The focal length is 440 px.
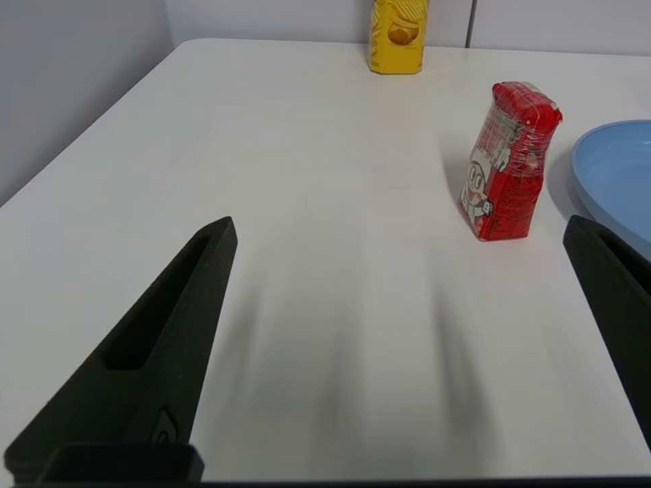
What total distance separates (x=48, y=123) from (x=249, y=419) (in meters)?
0.325

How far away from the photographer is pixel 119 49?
493mm

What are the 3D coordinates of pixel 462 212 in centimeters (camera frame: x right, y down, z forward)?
(9.6, -2.2, 29.9)

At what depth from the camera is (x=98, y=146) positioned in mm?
388

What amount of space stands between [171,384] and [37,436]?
20mm

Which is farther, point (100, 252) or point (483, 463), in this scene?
point (100, 252)

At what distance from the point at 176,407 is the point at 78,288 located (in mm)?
208

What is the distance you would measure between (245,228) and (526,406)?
0.197m

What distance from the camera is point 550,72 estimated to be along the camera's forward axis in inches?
19.76

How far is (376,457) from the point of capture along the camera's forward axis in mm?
177

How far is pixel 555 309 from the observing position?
0.752 ft

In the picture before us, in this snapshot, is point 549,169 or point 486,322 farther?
point 549,169

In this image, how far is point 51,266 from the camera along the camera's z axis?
0.276 metres

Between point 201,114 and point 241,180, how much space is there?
128 mm

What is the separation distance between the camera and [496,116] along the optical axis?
0.248m

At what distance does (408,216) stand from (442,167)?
2.83 inches

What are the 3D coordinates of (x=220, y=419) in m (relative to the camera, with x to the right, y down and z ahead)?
(-0.045, 0.077, 0.195)

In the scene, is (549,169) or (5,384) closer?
(5,384)

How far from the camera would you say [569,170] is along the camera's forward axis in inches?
13.24

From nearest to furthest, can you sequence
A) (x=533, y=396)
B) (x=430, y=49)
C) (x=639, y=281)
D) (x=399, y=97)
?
(x=639, y=281), (x=533, y=396), (x=399, y=97), (x=430, y=49)

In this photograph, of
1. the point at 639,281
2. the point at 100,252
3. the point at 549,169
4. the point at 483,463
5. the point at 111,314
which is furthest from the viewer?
the point at 549,169

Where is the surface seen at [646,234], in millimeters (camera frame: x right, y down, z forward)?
(215, -7, 270)

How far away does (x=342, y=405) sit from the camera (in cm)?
19.5
